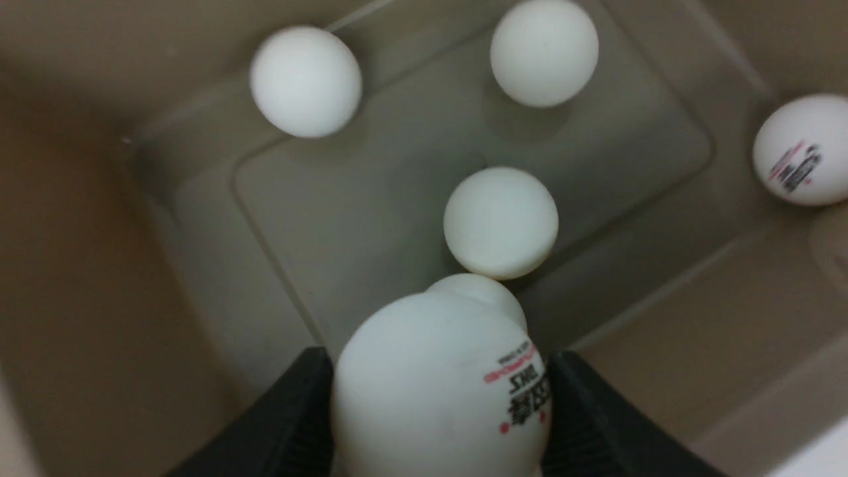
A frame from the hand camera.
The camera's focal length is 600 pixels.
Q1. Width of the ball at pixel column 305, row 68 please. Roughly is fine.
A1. 4 cm

